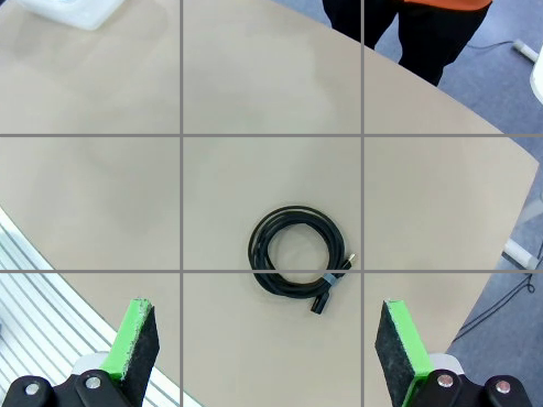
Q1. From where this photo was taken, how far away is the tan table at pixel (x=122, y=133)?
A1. 618mm

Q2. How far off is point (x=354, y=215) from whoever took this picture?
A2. 556mm

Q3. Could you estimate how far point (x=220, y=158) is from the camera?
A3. 593mm

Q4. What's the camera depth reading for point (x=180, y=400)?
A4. 626mm

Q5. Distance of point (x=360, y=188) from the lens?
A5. 566mm

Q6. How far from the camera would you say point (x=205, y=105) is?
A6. 621mm

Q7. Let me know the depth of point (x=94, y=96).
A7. 646mm

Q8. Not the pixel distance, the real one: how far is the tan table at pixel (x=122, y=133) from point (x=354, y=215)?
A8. 387mm

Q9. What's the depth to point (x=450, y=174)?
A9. 564mm

